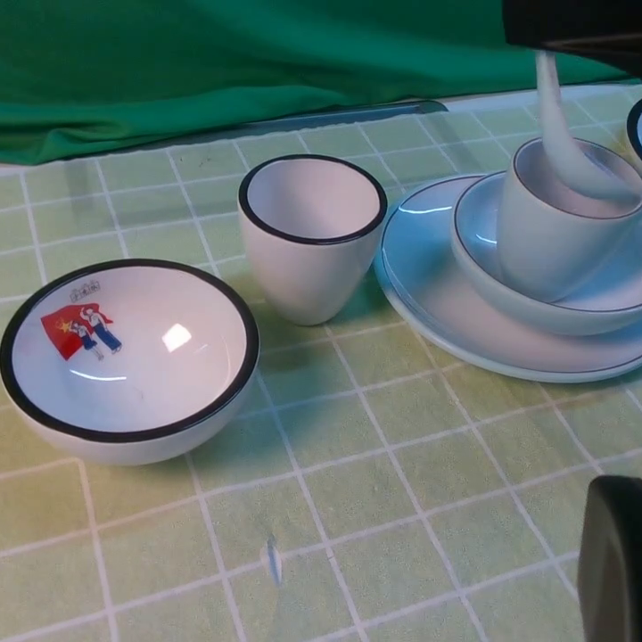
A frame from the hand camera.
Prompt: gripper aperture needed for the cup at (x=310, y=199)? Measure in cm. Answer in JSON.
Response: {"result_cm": 6.8}

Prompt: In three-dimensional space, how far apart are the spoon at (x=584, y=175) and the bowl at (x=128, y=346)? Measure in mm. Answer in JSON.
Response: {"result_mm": 251}

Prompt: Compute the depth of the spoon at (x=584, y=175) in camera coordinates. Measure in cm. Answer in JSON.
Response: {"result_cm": 42.0}

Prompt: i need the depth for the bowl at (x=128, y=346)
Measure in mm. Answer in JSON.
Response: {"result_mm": 410}

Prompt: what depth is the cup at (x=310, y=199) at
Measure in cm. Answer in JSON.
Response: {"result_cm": 44.1}

